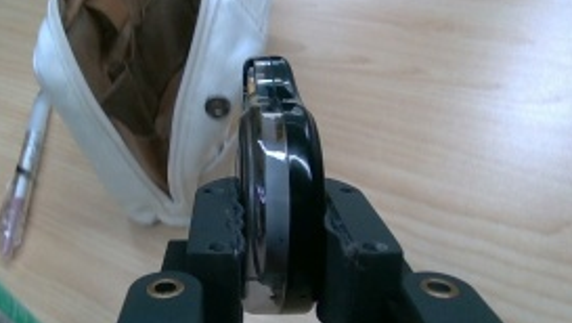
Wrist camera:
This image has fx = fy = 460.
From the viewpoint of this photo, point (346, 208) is 9.1cm away.
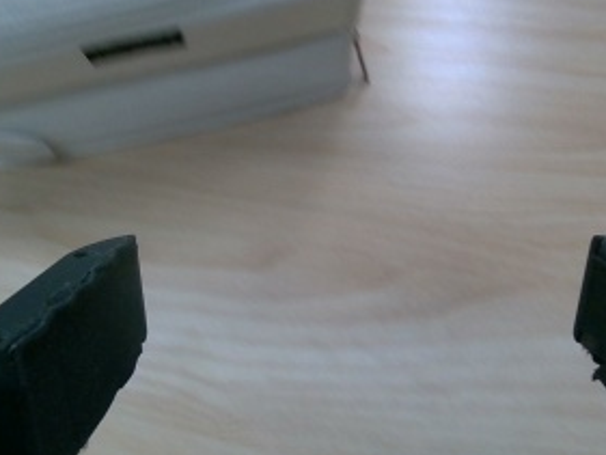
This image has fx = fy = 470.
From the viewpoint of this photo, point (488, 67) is 29.5cm away.
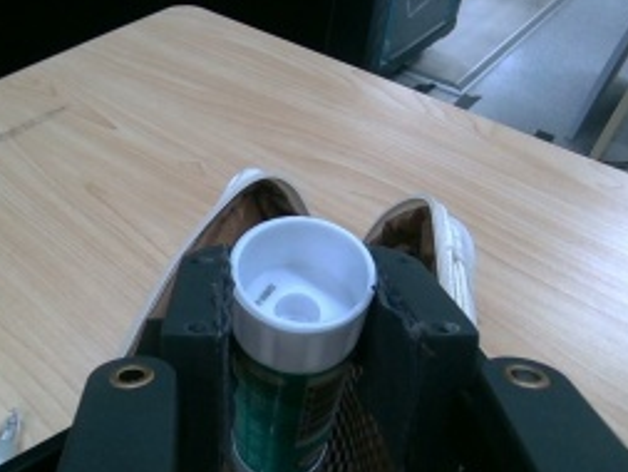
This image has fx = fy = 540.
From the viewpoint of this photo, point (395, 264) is 10.0cm away.
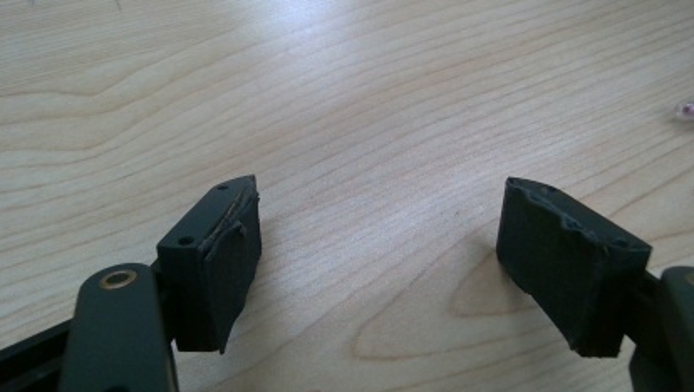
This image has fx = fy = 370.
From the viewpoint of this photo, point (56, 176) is 11.5cm away.
